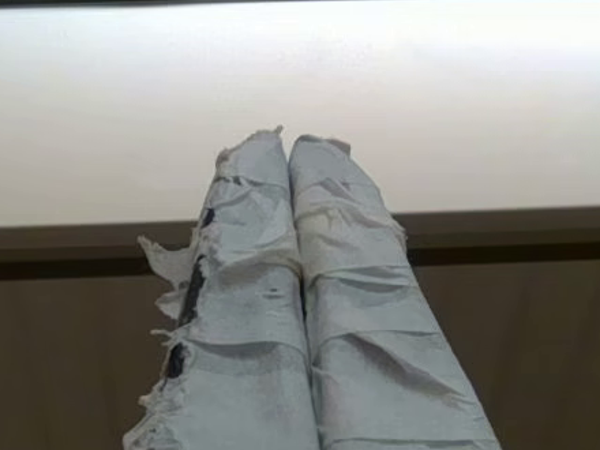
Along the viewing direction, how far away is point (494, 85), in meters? approx. 0.594 meters
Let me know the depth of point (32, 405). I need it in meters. approx. 0.527 meters
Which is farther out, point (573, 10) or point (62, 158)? point (573, 10)
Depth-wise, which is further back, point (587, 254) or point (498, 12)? point (498, 12)
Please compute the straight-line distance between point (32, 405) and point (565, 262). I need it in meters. approx. 0.320 meters
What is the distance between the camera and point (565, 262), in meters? approx. 0.517 meters
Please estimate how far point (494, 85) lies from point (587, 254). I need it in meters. approx. 0.135 meters
